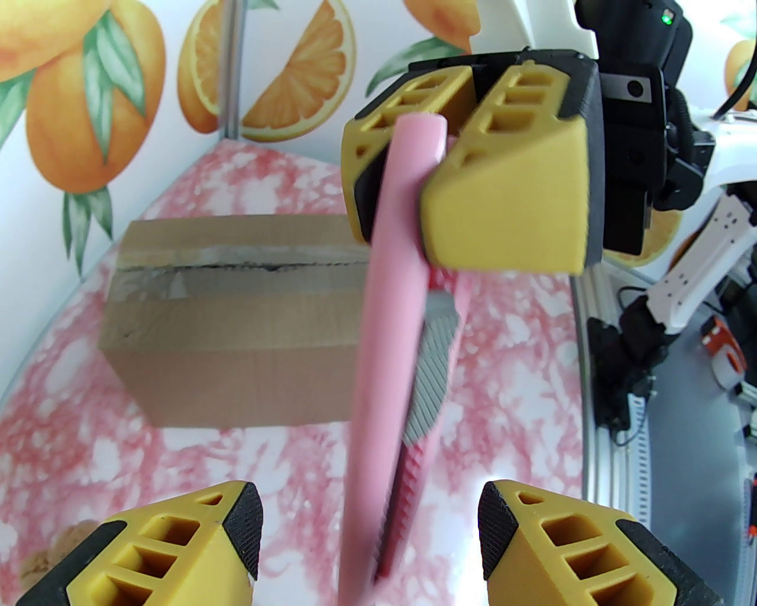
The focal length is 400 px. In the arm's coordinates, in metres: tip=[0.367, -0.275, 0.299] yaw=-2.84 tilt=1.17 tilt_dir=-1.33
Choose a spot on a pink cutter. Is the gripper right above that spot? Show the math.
Pink cutter: pixel (387, 470)
Spot straight below the gripper: (347, 489)
Offset right in the image ≈ 0.006 m
Offset up in the image ≈ 0.000 m
Image right, in the arm's axes = (cos(yaw), sin(yaw)) = (cos(-2.84), sin(-2.84)) = (-0.955, -0.297)
Image up, in the arm's axes = (-sin(yaw), cos(yaw)) = (0.297, -0.955)
Move = offset right * image right + offset up * image up = 0.006 * (-0.955, -0.297) + 0.000 * (0.297, -0.955) = (-0.006, -0.002) m
Goal = tip + move = (0.367, -0.275) + (-0.006, -0.002) = (0.361, -0.277) m
Length of the move = sqrt((-0.006)^2 + (-0.002)^2) = 0.006 m
Lined up (within 0.02 m)? 0.006 < 0.02, so yes
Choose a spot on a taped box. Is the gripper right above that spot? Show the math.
Taped box: pixel (232, 318)
Spot straight below the gripper: (347, 489)
Offset right in the image ≈ -0.063 m
Offset up in the image ≈ 0.140 m
Image right, in the arm's axes = (cos(yaw), sin(yaw)) = (cos(-2.84), sin(-2.84)) = (-0.955, -0.297)
Image up, in the arm's axes = (-sin(yaw), cos(yaw)) = (0.297, -0.955)
Move = offset right * image right + offset up * image up = -0.063 * (-0.955, -0.297) + 0.140 * (0.297, -0.955) = (0.102, -0.115) m
Goal = tip + move = (0.367, -0.275) + (0.102, -0.115) = (0.469, -0.390) m
Length of the move = sqrt(0.102^2 + (-0.115)^2) = 0.154 m
Lined up (within 0.02 m)? 0.154 >= 0.02, so no
